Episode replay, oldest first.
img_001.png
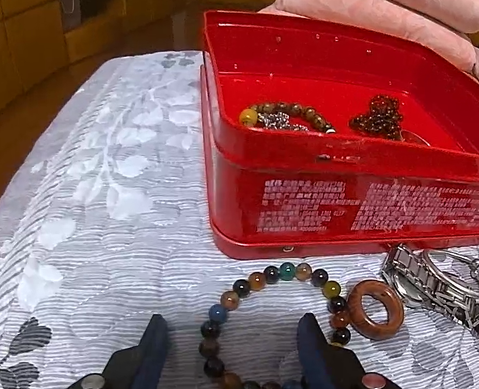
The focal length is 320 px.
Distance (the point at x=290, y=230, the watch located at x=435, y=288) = 0.084m
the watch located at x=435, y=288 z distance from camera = 0.135m
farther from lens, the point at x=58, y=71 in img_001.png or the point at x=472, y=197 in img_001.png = the point at x=58, y=71 in img_001.png
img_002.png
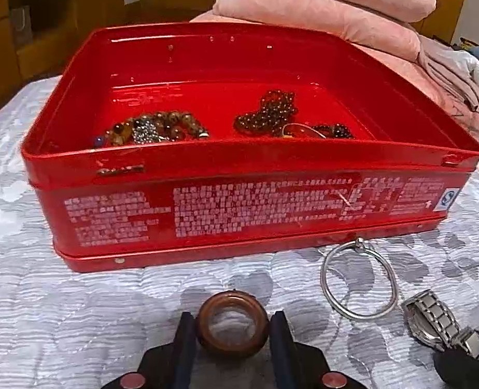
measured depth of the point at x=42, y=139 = 0.120m
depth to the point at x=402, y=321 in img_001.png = 0.123m
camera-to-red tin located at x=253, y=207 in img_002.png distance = 0.137m
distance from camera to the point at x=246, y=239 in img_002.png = 0.150m
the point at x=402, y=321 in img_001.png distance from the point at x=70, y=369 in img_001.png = 0.145m
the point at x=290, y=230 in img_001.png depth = 0.135m
